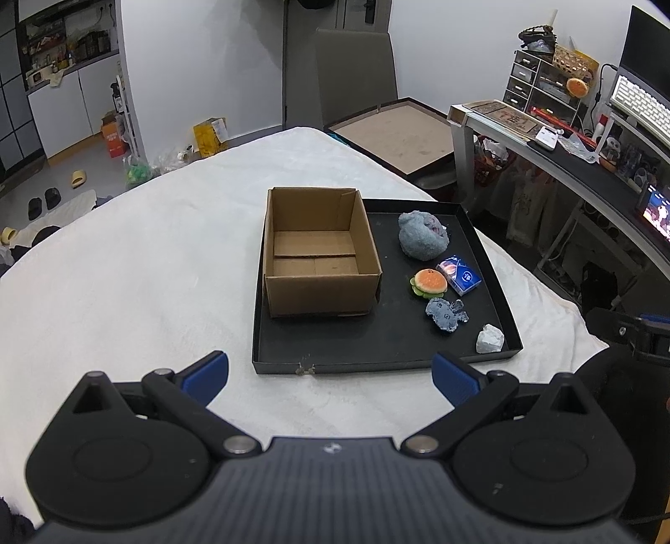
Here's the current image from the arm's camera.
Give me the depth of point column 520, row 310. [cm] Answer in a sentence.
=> It's 50.4 cm away.
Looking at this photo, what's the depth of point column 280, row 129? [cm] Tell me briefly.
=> Close to 186.9 cm.
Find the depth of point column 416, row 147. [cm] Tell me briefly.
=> Maybe 88.2 cm.
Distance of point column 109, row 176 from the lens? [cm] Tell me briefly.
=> Around 157.3 cm.
